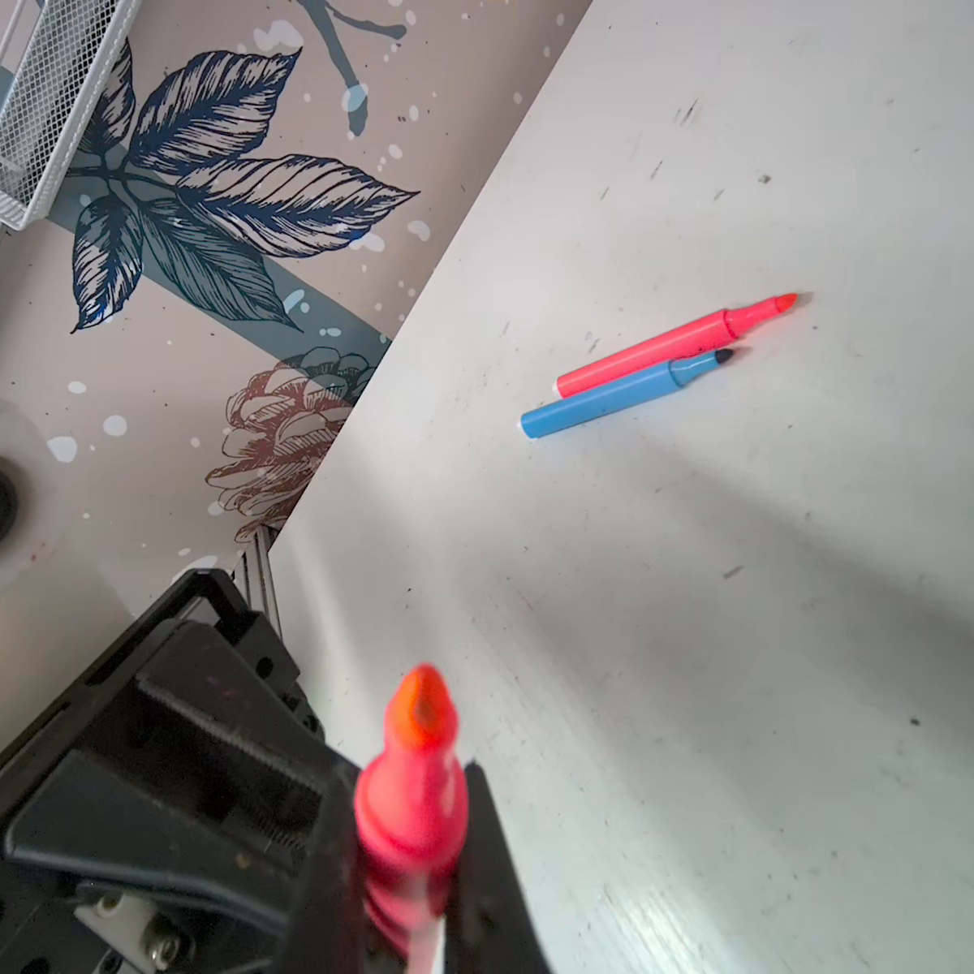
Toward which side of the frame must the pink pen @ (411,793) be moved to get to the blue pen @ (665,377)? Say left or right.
right
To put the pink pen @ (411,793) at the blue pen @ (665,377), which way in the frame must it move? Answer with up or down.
up
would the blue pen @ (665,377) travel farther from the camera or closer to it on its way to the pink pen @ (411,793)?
closer
